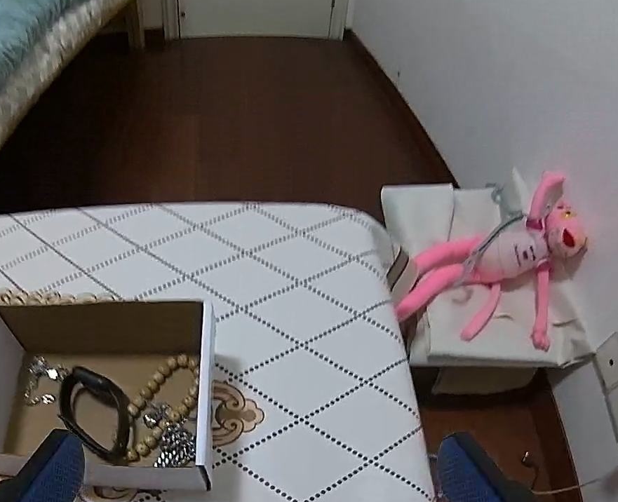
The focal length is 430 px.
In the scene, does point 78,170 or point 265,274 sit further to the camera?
point 78,170

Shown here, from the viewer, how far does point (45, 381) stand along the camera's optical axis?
0.302 metres

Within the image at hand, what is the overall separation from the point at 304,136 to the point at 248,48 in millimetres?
878

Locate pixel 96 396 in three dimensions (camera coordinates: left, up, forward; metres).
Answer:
(0.170, -0.114, 0.303)

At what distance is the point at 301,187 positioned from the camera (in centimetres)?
124.3

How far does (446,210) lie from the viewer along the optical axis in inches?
35.13

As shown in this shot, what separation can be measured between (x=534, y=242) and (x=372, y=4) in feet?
4.991

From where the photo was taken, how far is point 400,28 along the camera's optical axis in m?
1.512

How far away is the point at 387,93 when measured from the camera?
1.697m

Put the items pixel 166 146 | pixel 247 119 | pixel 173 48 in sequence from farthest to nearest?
pixel 173 48
pixel 247 119
pixel 166 146

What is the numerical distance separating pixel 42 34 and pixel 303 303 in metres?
1.002

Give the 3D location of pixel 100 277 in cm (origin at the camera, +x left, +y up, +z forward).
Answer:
(20.2, -2.2, 38.7)

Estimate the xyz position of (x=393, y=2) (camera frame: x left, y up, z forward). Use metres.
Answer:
(-0.363, 1.013, 1.526)

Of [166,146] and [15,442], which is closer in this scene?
[15,442]

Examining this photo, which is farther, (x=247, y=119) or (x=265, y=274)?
(x=247, y=119)

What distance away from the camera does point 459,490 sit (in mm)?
89

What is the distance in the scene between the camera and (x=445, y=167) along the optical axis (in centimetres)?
128.0

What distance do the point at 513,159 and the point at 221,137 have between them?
901mm

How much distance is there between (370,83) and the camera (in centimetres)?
182.2

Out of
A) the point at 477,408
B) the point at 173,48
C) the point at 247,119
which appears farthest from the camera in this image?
the point at 173,48

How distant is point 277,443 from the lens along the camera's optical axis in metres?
0.301

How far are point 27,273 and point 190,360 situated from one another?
0.212 m

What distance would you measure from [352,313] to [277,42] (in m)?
2.053
